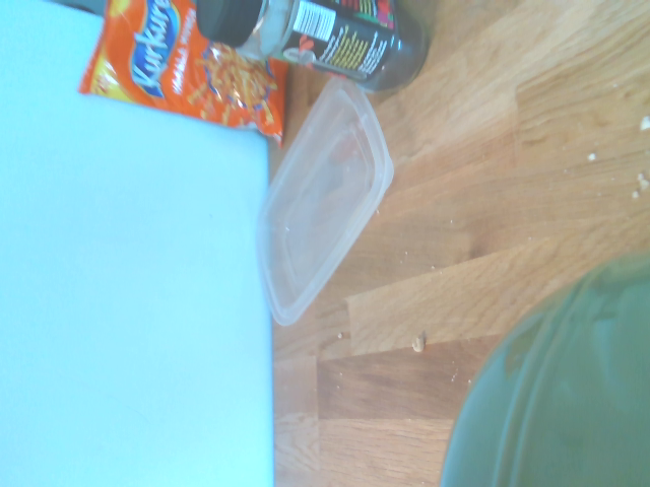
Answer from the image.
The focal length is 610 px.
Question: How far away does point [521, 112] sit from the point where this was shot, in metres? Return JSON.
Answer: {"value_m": 0.391}

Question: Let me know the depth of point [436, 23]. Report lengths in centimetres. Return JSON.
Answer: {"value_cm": 47.2}

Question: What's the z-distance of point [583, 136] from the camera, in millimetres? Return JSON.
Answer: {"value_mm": 350}

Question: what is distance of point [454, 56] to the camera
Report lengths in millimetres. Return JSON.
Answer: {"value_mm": 450}

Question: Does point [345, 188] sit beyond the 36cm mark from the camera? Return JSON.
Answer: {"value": true}

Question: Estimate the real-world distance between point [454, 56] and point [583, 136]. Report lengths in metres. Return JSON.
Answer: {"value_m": 0.136}

